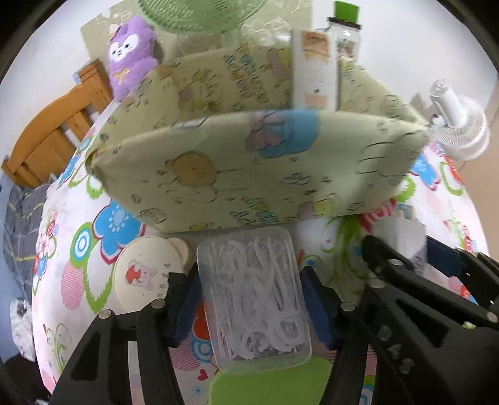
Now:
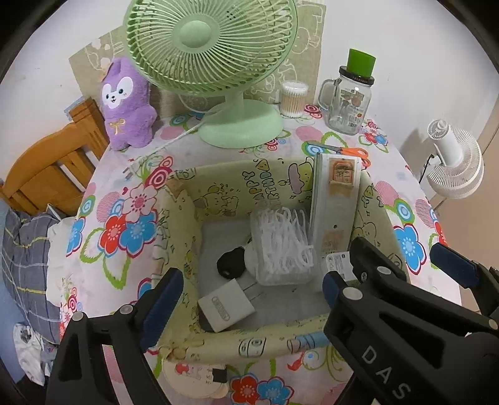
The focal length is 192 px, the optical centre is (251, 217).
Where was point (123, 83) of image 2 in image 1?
[129, 39]
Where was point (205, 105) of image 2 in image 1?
hidden
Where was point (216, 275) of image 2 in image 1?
hidden
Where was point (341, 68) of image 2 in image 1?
[329, 17]
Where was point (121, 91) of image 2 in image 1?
[127, 46]
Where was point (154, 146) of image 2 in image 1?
hidden
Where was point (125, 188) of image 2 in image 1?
hidden
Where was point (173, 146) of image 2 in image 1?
hidden
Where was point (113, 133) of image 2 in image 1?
[117, 83]
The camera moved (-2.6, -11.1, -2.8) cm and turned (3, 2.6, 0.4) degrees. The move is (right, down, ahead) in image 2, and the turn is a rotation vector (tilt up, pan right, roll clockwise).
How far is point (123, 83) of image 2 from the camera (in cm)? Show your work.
Same point in image 1: (129, 39)
Lens distortion: too large to triangulate
Estimated depth ≈ 24.1 cm
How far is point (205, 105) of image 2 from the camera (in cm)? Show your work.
Same point in image 1: hidden, so can't triangulate
Estimated depth ≈ 39.9 cm
